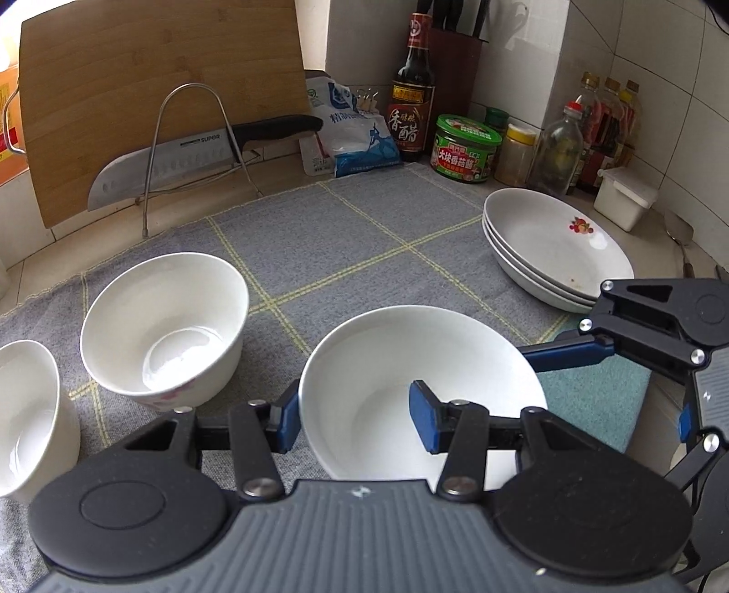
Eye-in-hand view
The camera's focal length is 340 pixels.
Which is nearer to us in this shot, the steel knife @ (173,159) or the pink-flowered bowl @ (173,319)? the pink-flowered bowl
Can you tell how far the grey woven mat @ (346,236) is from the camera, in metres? approx. 0.329 m
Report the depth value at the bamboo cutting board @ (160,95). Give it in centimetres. approx. 26.0 cm
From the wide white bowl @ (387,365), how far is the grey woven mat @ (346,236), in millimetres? approx. 185 mm
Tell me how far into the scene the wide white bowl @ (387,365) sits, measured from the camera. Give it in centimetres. approx. 17.5 cm
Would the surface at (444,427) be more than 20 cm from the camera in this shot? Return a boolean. false
